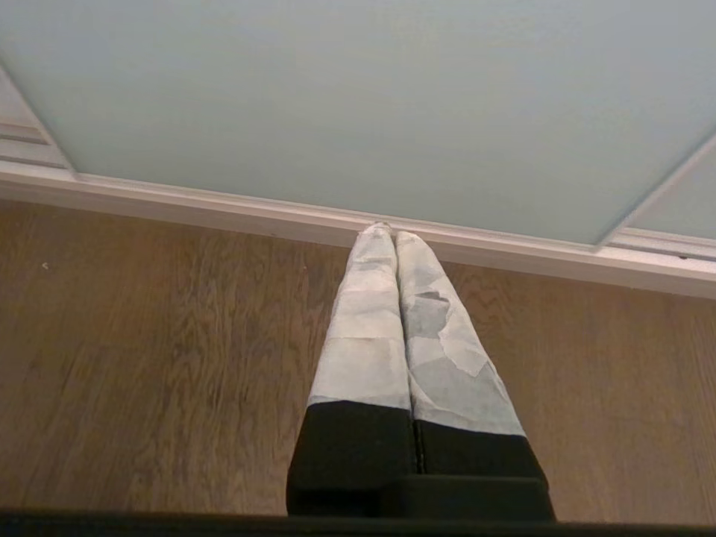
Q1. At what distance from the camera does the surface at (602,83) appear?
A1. 19.5 in

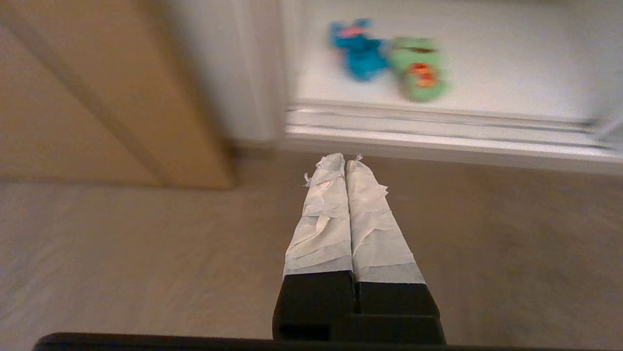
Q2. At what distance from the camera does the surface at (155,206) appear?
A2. 31.1 in

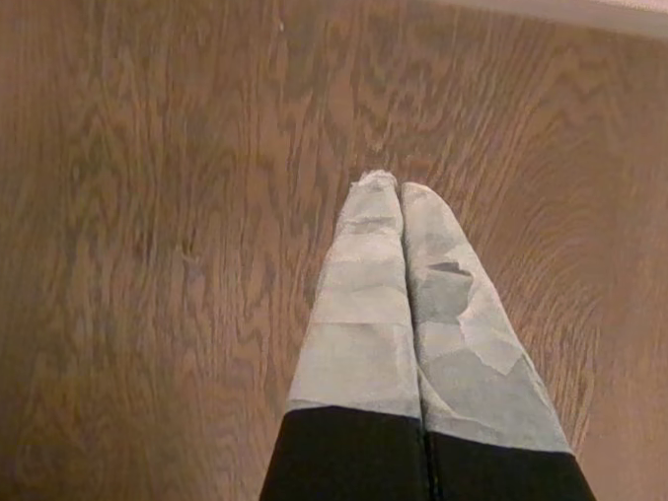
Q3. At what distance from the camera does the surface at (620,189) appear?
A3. 25.0 in

